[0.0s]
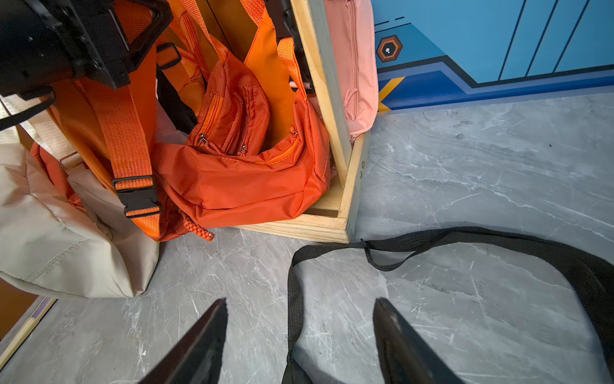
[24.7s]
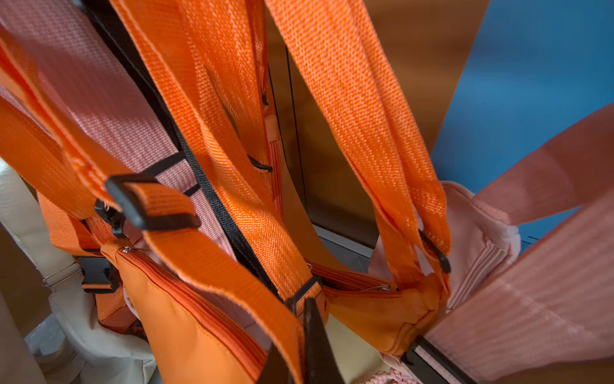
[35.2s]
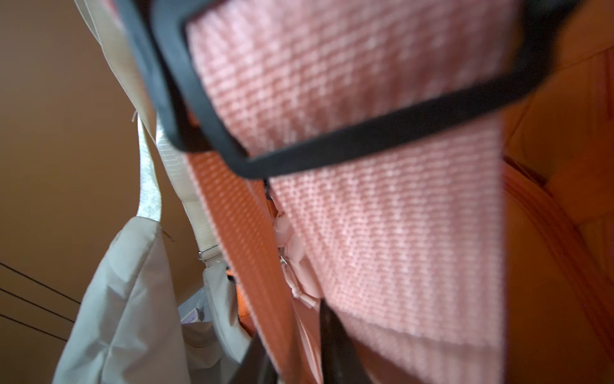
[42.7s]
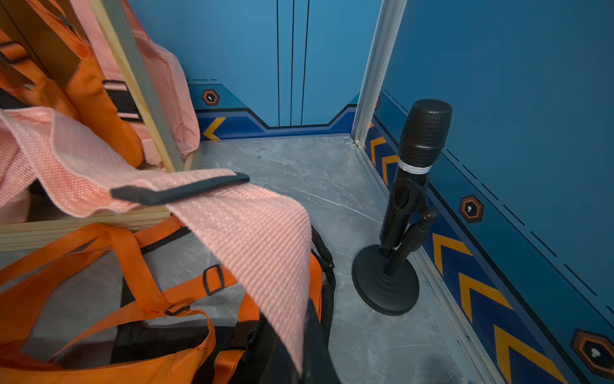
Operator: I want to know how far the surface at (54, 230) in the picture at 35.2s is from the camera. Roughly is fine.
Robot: 37 cm
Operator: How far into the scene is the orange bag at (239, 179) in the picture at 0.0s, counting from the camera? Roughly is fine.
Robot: 33 cm
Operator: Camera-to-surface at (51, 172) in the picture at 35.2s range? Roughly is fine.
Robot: 34 cm
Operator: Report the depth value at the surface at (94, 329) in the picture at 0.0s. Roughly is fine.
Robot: 39 cm
